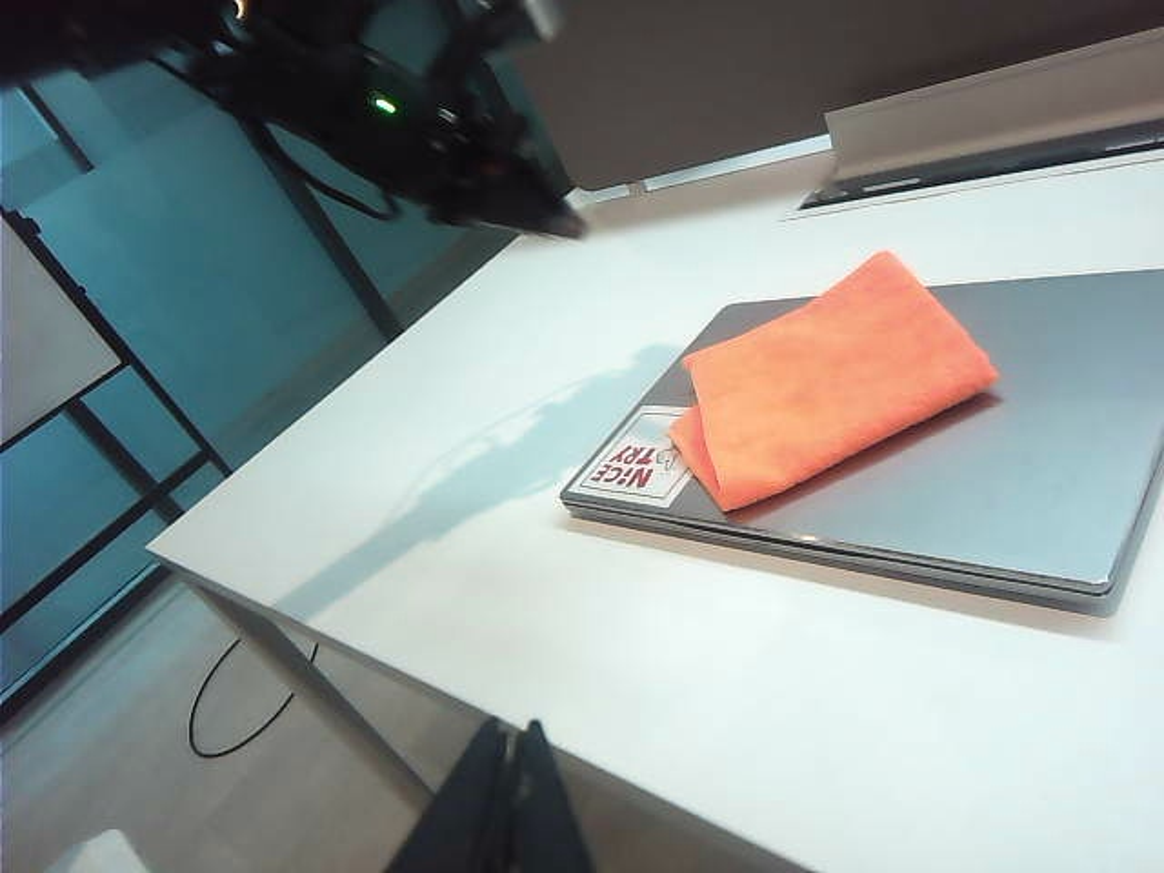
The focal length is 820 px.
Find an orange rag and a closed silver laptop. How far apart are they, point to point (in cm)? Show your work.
Orange rag: at (837, 373), depth ~ 48.7 cm
Closed silver laptop: at (1019, 419), depth ~ 40.9 cm
Difference in the image plane ~ 7.2 cm
Depth difference = 48.7 - 40.9 = 7.8 cm
Straight-line distance = sqrt(difference in the image plane**2 + depth difference**2) = sqrt(7.2**2 + 7.8**2) = 10.6 cm
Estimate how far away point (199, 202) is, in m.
2.926
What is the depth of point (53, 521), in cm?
264.3
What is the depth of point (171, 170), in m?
2.861
